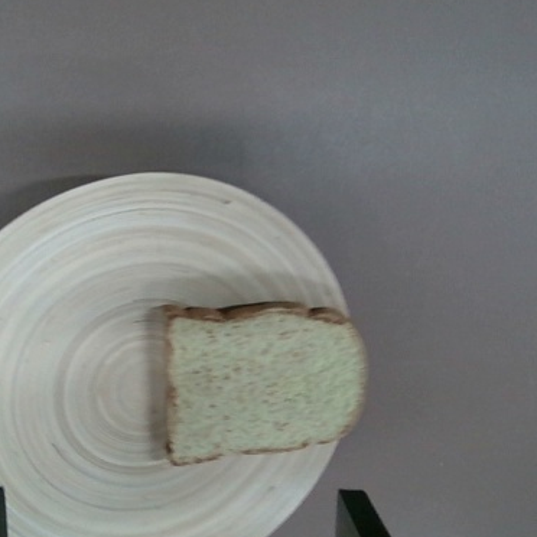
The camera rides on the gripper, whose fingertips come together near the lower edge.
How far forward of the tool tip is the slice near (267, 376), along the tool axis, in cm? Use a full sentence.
The fingertips would draw level with the slice near (267, 376) after a forward move of 23.2 centimetres.
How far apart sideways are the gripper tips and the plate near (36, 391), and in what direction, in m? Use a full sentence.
Laterally, the plate near (36, 391) lies away from the gripper tips by 0.101 metres left.
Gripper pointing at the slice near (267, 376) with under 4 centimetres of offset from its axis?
no
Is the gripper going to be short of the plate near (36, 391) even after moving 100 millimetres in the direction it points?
yes
